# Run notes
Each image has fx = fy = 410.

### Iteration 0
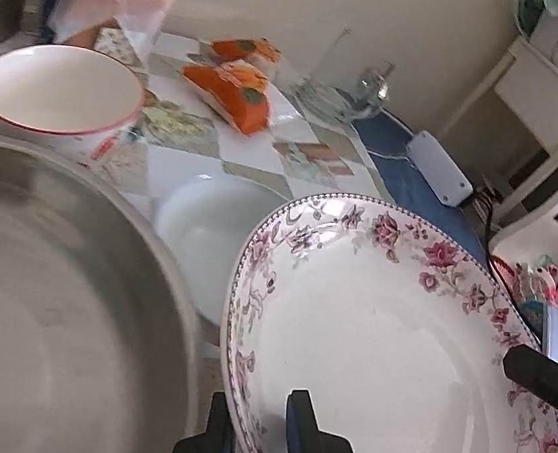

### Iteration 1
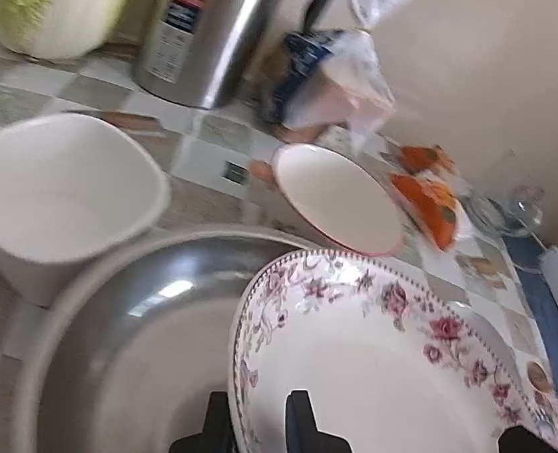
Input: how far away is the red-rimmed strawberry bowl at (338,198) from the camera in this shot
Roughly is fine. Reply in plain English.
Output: Looking through the camera, the red-rimmed strawberry bowl at (338,198) is about 35 centimeters away.
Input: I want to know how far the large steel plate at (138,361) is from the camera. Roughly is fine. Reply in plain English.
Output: Looking through the camera, the large steel plate at (138,361) is about 18 centimeters away.
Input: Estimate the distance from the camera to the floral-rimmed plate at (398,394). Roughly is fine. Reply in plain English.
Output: Looking through the camera, the floral-rimmed plate at (398,394) is about 18 centimeters away.
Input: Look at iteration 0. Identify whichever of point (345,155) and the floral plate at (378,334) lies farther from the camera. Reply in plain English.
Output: Of point (345,155) and the floral plate at (378,334), the more remote from the camera is point (345,155).
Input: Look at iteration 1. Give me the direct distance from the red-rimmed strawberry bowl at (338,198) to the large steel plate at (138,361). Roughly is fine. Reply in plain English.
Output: Measured point to point, the red-rimmed strawberry bowl at (338,198) and the large steel plate at (138,361) are 22 centimeters apart.
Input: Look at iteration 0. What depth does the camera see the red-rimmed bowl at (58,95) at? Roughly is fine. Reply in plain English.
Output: The z-distance from the camera to the red-rimmed bowl at (58,95) is 27 centimeters.
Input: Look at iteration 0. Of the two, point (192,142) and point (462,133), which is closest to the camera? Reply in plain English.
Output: Comparing point (192,142) with point (462,133), the nearer to the camera is point (192,142).
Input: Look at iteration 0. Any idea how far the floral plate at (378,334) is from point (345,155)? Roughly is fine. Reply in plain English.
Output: In the real scene, the floral plate at (378,334) and point (345,155) are separated by 34 centimeters, point to point.
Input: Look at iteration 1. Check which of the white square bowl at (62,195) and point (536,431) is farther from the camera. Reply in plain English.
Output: Looking at the white square bowl at (62,195) and point (536,431), the one further back is the white square bowl at (62,195).
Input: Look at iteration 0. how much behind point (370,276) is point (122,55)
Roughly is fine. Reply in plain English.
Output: The distance from the camera to point (122,55) exceeds that to point (370,276) by 18 centimeters.
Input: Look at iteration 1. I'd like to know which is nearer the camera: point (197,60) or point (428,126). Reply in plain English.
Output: Measured from the camera, the closer of point (197,60) and point (428,126) is point (197,60).
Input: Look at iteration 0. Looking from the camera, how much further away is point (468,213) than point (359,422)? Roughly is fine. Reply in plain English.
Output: The distance from the camera to point (468,213) exceeds that to point (359,422) by 46 centimeters.
